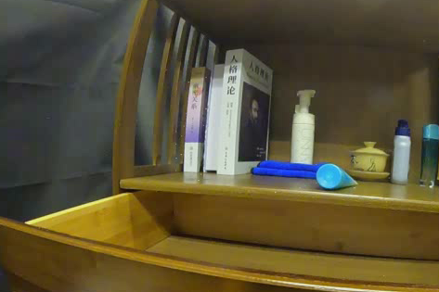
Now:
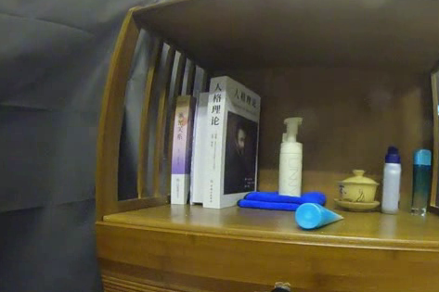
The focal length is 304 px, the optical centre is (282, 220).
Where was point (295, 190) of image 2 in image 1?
[307, 159]
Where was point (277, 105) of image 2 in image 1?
[289, 80]
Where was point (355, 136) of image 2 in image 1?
[365, 112]
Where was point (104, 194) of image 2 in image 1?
[120, 159]
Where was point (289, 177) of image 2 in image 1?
[301, 146]
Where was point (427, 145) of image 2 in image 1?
[435, 121]
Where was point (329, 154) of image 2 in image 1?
[338, 128]
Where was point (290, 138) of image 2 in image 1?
[302, 109]
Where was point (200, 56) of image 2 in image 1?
[213, 31]
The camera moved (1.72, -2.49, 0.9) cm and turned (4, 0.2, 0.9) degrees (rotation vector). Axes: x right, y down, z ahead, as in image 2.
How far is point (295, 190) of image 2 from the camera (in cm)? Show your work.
Match in image 1: (307, 159)
Lens distortion: too large to triangulate
Estimated depth ~ 58.0 cm
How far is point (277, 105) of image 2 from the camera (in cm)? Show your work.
Match in image 1: (289, 80)
Lens distortion: too large to triangulate
Estimated depth ~ 66.5 cm
